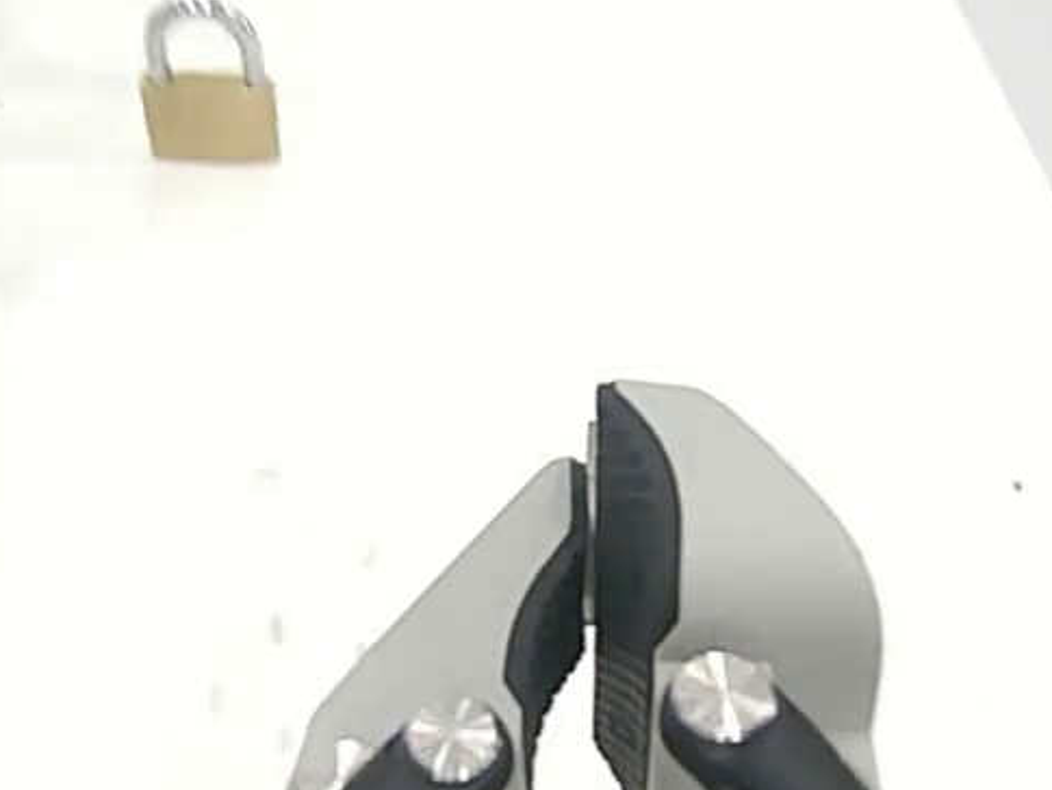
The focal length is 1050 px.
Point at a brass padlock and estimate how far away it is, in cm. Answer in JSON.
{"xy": [202, 118], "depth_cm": 36.7}
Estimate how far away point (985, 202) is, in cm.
43.3
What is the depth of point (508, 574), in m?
0.10
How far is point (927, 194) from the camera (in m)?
0.43
